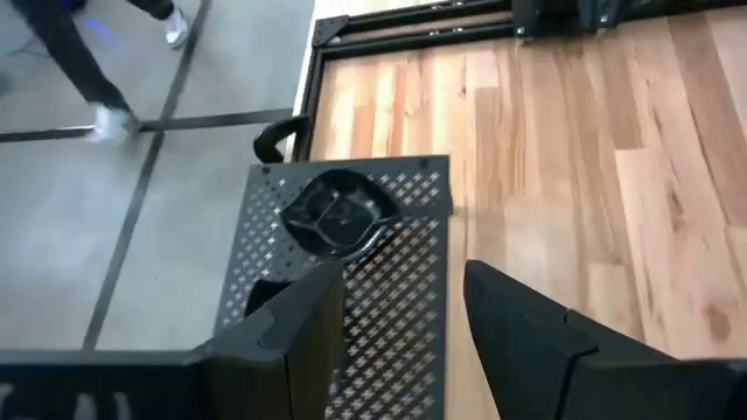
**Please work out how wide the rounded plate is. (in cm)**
Roughly 8.5 cm

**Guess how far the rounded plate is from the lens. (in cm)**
Roughly 34.0 cm

